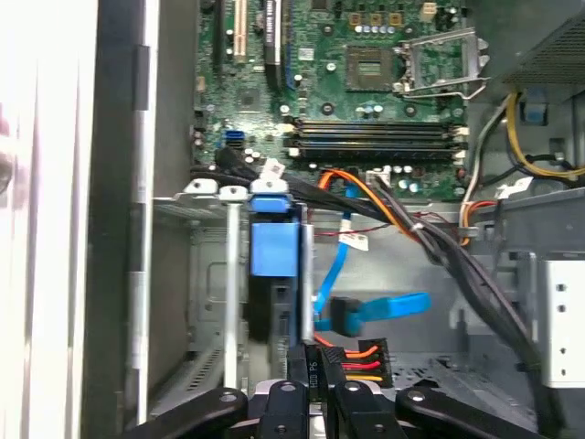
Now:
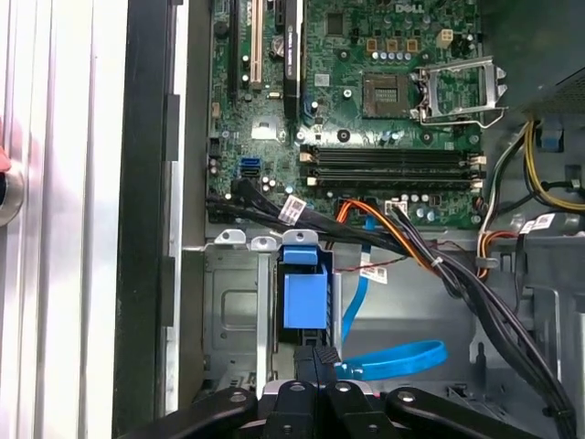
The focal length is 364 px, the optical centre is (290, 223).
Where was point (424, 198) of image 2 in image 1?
[407, 169]
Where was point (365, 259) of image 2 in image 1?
[345, 225]
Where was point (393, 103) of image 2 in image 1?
[376, 76]
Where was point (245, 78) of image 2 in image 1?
[229, 51]
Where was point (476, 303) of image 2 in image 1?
[454, 266]
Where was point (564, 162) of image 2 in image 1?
[548, 135]
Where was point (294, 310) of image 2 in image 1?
[263, 258]
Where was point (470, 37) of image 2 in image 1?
[453, 10]
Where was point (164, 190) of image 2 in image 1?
[133, 138]
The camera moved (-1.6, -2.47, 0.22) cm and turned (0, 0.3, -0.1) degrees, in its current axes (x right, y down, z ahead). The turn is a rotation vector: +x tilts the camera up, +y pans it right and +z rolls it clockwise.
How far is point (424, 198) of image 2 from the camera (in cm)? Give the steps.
In image 1: (407, 169)
Lens distortion: small
Without the rotation = (407, 169) rotated by (0, -0.3, 0.1) degrees = (405, 169)
Parallax in y = 169 − 198 = -29 px
Pixels from centre = 169 − 223 = -54 px
Depth = (focal length × move down − pixels from centre × move ahead) / parallax = (364 × (-2.47) − (-54) × 0.22) / (-29) = (-899.08 − (-11.88)) / (-29) = -887.2 / (-29) = 30.6 cm
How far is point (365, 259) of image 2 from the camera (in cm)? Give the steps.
In image 1: (345, 225)
Lens distortion: small
Without the rotation = (345, 225) rotated by (0, -0.3, 0.1) degrees = (343, 225)
Parallax in y = 225 − 259 = -34 px
Pixels from centre = 225 − 223 = 2 px
Depth = (focal length × move down − pixels from centre × move ahead) / parallax = (364 × (-2.47) − 2 × 0.22) / (-34) = (-899.08 − 0.44) / (-34) = -899.52 / (-34) = 26.5 cm
